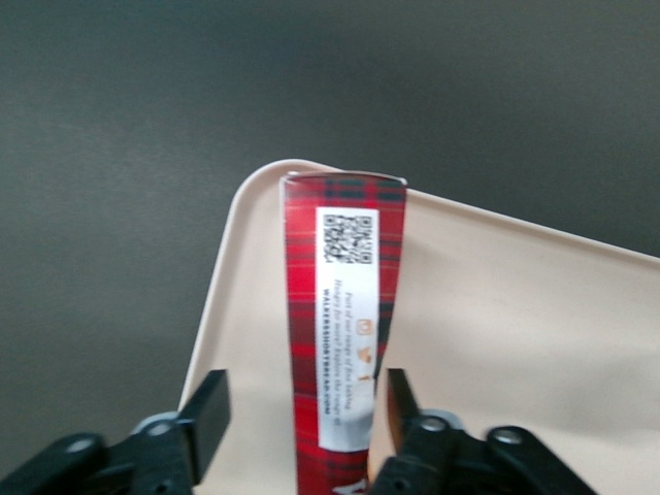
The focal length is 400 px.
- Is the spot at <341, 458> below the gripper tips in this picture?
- yes
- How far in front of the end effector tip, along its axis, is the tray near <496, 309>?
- 8 centimetres
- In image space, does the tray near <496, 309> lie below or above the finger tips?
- above
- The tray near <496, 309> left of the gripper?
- no
